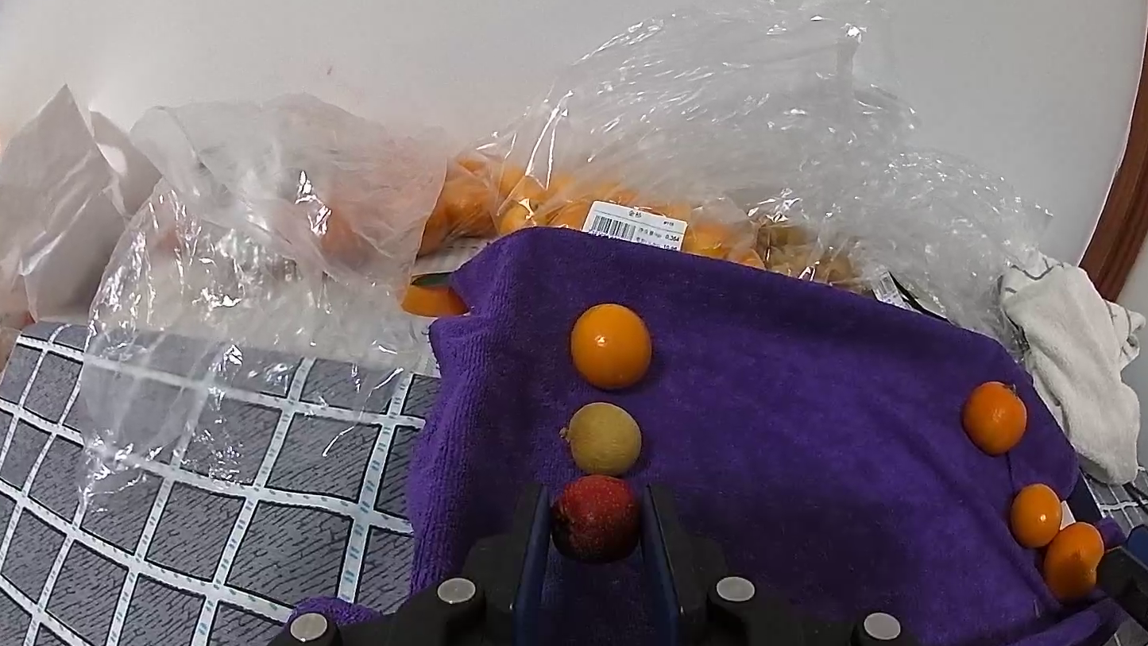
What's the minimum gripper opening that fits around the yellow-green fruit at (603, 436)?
About 2.6 cm
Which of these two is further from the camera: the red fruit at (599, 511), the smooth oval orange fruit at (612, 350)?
The smooth oval orange fruit
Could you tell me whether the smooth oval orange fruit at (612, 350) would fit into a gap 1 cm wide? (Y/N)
N
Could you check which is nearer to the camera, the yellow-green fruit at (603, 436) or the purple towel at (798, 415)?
The yellow-green fruit
